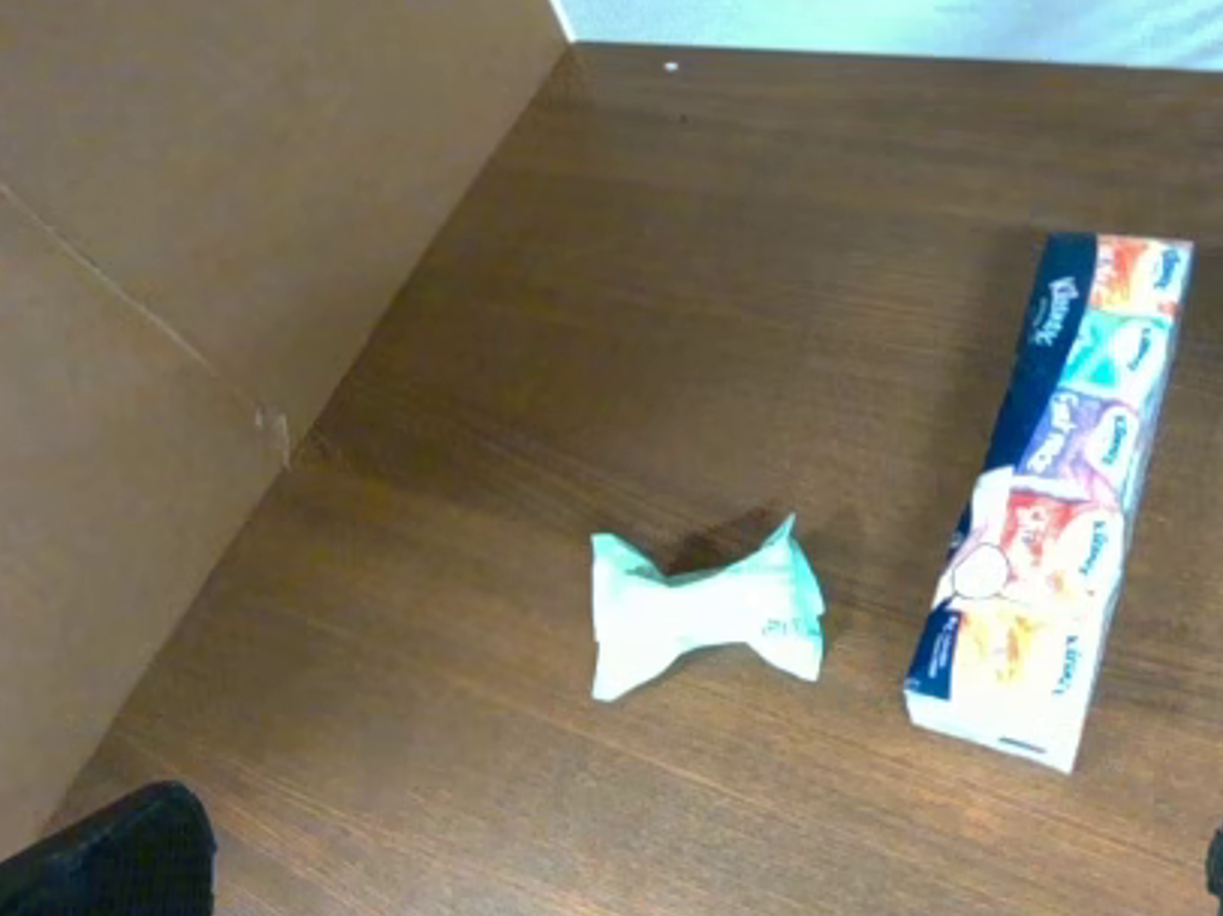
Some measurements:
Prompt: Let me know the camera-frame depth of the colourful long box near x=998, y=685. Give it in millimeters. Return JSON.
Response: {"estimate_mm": 405}

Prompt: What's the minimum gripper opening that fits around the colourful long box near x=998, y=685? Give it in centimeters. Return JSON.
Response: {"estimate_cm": 6.6}

